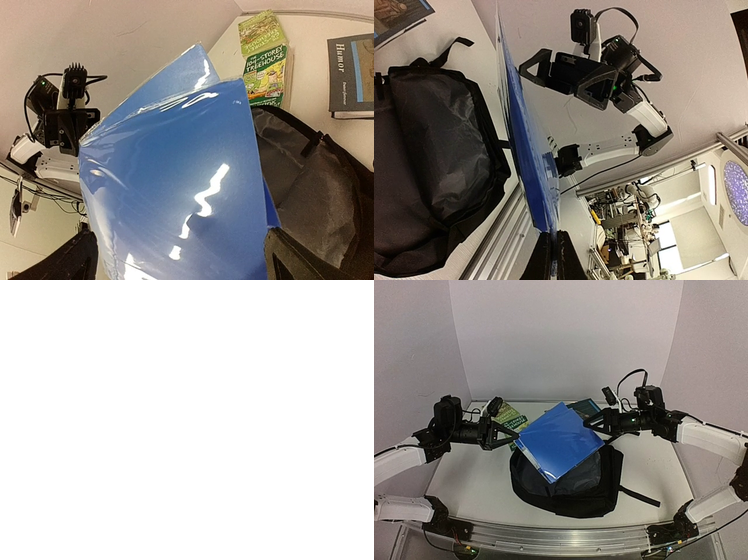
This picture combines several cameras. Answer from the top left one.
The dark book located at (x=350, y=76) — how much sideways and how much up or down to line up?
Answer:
29.1 centimeters to the right and 7.5 centimeters up in the gripper's own frame.
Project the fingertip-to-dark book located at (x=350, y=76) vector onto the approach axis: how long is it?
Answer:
Estimated 21.4 centimeters.
